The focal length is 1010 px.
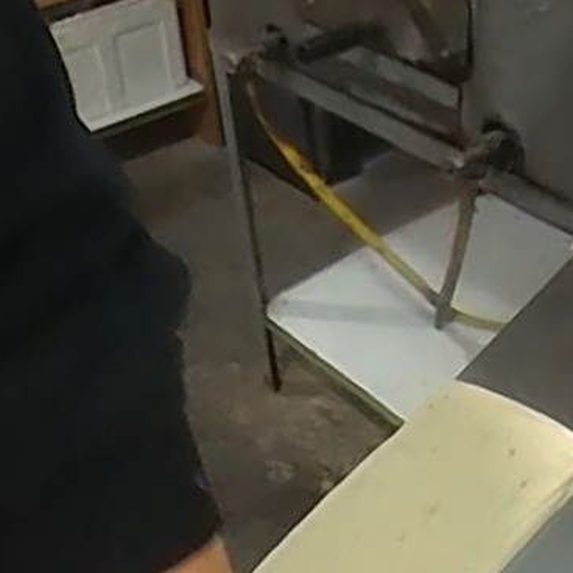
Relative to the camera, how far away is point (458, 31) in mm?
973

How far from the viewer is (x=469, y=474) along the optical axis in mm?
508

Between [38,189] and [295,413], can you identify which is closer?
[38,189]

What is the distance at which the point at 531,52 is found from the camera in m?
0.91

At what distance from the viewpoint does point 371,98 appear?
1134mm

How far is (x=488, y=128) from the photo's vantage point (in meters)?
1.00

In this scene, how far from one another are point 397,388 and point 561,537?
3.051 ft

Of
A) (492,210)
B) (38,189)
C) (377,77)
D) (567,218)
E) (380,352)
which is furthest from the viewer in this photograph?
(492,210)

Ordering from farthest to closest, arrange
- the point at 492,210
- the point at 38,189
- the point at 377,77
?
the point at 492,210
the point at 377,77
the point at 38,189

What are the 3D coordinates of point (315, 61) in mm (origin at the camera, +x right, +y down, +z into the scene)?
(33, -257, 1173)

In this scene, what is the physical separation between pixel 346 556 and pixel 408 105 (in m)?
0.70

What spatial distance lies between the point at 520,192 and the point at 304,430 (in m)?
0.72

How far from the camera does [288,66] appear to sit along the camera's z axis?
1.24 meters

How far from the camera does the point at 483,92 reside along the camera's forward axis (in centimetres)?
98.6

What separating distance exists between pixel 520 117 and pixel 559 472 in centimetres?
52.9

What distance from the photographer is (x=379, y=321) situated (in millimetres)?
1590

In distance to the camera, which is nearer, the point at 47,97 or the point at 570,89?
the point at 47,97

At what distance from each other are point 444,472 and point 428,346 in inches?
40.69

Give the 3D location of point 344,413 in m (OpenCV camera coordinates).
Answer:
(0.097, 0.211, 1.672)

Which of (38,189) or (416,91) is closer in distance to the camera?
(38,189)

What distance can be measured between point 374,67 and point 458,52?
14.4 centimetres

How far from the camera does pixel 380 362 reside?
5.064 ft

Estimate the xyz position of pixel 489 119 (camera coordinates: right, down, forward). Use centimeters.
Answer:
(19.9, -16.4, 100.1)
